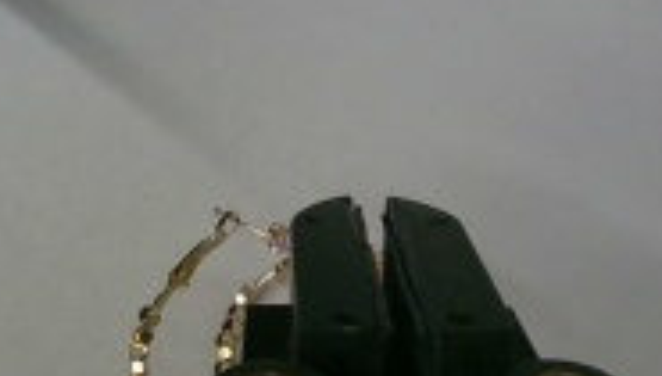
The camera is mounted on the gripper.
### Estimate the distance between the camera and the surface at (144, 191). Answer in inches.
6.9

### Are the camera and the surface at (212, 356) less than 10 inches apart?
yes

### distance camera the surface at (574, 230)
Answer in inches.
6.1

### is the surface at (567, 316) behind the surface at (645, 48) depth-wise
no

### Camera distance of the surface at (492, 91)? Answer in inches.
6.8

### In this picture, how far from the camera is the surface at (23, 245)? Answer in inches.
6.9

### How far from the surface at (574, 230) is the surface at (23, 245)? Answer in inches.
4.7

